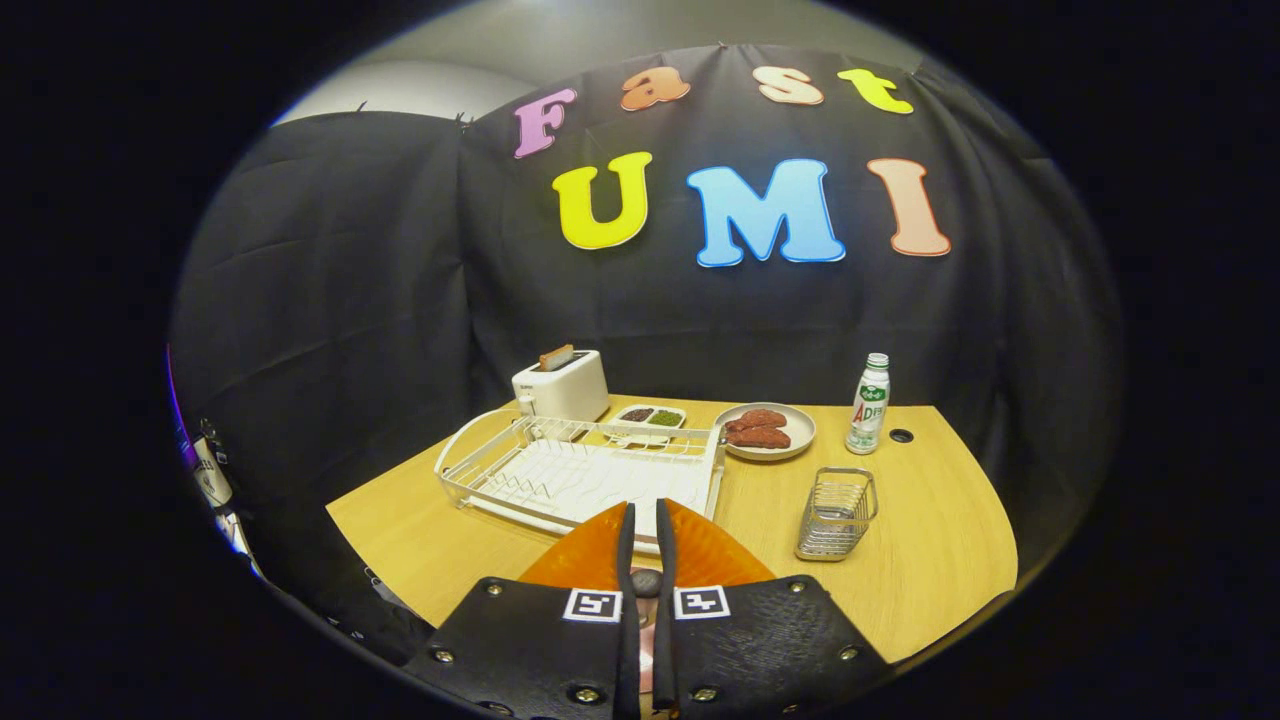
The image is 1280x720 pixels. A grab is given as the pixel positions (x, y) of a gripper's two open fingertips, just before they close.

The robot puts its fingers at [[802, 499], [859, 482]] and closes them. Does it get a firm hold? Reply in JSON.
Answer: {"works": true}

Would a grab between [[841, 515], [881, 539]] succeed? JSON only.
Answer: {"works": true}

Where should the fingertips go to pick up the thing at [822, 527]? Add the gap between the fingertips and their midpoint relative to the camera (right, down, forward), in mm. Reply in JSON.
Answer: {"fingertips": [[800, 519], [872, 522]], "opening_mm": 89, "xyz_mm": [209, 189, 285]}

